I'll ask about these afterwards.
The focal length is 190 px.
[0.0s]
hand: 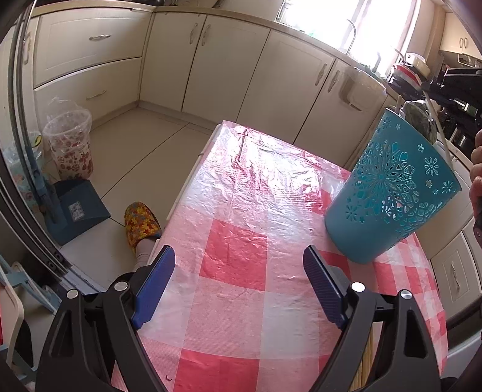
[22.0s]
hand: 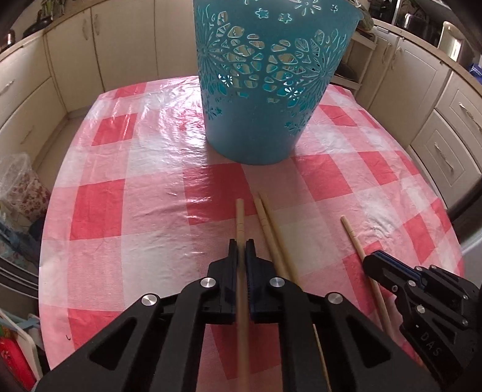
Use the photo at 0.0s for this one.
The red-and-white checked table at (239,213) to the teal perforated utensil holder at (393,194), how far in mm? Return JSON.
{"answer_mm": 154}
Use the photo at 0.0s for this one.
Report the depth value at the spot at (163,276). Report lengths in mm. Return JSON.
{"answer_mm": 92}
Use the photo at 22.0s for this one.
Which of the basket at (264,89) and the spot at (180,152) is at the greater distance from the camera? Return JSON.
{"answer": "spot at (180,152)"}
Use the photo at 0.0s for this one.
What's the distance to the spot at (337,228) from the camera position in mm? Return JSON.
{"answer_mm": 203}
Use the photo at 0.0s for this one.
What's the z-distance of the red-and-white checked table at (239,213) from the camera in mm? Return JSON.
{"answer_mm": 188}
